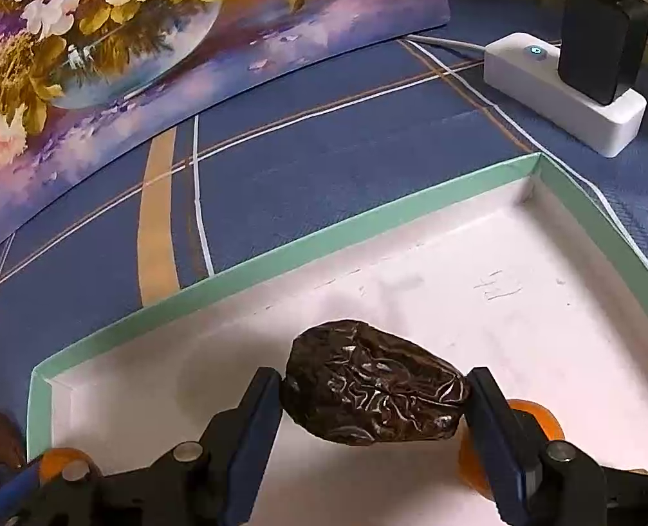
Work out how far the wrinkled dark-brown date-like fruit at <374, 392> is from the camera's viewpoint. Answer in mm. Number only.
103

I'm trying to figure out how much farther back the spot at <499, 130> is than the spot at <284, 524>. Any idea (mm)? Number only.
90

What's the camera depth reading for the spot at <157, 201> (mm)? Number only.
256

